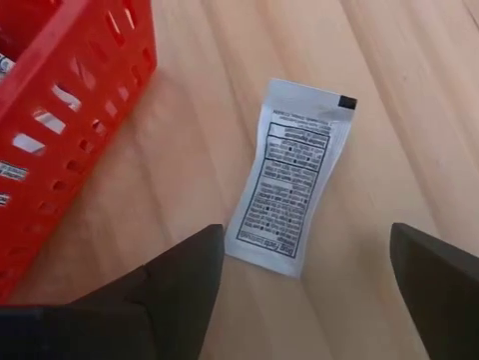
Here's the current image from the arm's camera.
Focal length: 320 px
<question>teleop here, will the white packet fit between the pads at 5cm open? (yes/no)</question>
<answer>yes</answer>
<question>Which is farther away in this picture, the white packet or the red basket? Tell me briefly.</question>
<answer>Looks like the white packet.</answer>
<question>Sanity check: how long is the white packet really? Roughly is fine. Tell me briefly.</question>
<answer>About 7cm, I think.</answer>
